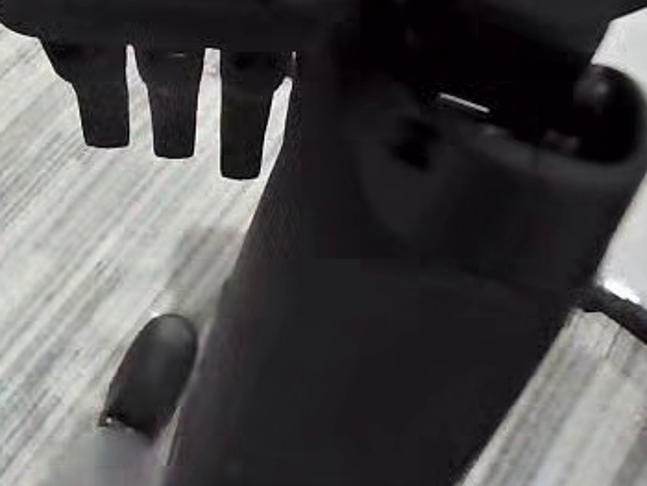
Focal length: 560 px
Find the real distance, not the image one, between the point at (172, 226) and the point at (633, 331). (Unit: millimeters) 544mm
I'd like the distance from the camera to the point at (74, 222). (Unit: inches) 23.3in
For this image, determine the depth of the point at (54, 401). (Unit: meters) 0.551m
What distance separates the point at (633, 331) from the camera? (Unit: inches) 28.1in
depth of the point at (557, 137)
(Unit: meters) 0.054m
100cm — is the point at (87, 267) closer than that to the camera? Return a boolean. true
